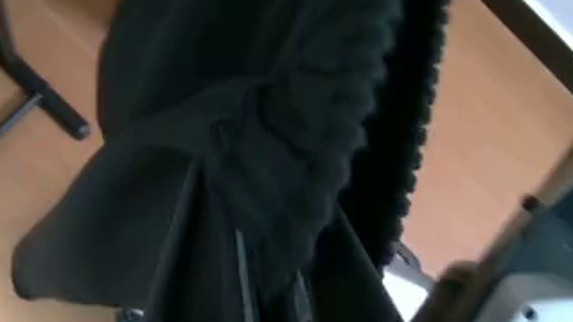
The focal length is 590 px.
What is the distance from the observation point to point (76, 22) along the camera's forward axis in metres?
1.22

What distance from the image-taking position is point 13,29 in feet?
3.82

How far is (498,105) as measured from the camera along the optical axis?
1561 millimetres

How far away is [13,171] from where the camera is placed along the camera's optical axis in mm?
1112

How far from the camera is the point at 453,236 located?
4.718 feet

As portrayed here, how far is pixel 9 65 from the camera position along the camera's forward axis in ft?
3.66

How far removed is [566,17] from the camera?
1.51m

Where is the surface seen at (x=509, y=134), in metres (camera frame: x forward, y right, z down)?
(1.554, 0.549, -0.066)

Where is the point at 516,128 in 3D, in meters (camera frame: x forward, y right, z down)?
(1.566, 0.570, -0.080)

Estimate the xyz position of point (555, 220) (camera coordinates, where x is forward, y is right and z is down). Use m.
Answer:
(0.411, 0.175, 0.040)

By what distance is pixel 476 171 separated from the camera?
1.50 metres

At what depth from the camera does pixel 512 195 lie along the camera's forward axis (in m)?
1.52
